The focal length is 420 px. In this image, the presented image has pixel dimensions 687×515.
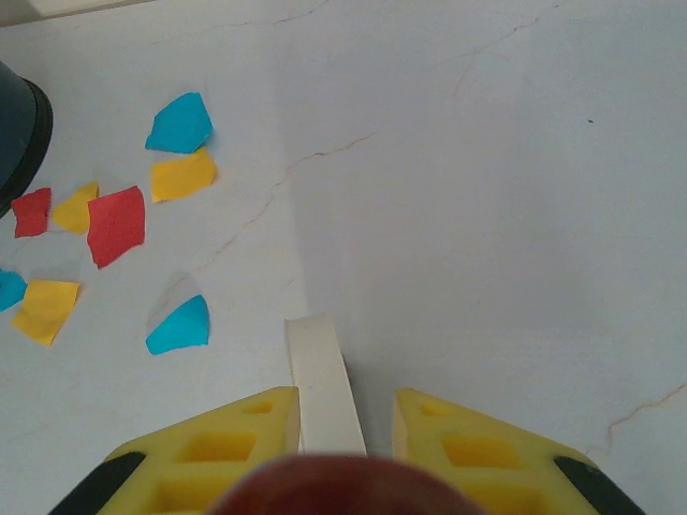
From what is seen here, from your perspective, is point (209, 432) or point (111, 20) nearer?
point (209, 432)

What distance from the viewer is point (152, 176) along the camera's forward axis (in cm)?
35.8

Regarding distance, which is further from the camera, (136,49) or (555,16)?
(136,49)

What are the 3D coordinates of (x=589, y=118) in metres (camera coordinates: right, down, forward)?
(0.172, -0.097, 0.290)

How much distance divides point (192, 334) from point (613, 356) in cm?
25.8

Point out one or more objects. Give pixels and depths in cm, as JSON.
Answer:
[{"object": "white table", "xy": [483, 215], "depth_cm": 27.9}]

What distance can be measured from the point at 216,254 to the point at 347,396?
19.2 cm

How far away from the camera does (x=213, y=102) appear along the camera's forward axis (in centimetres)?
38.0

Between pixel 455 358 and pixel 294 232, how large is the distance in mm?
140

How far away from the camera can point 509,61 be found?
0.326 m

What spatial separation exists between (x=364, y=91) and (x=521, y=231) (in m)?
0.171

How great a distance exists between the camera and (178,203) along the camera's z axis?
34.0 centimetres

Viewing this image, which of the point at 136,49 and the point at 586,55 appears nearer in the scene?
the point at 586,55

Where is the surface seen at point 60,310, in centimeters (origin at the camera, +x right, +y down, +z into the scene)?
(-21.7, 4.1, 32.2)

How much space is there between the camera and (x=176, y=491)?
0.199 ft

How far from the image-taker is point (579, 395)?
0.224 meters

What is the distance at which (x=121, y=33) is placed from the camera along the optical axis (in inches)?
17.99

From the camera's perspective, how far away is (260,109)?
1.191 ft
